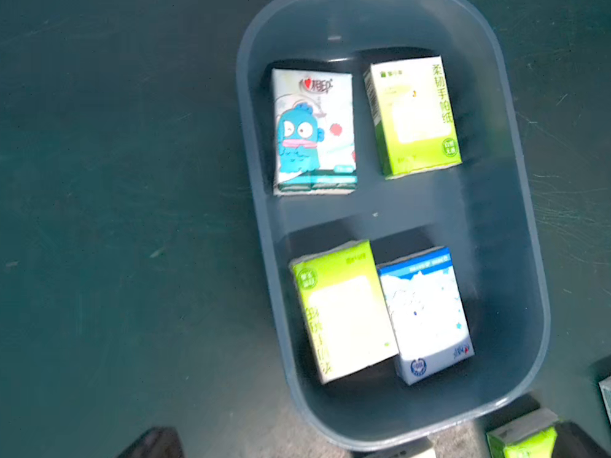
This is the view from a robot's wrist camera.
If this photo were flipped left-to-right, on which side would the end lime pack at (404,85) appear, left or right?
left
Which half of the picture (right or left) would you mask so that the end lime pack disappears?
right
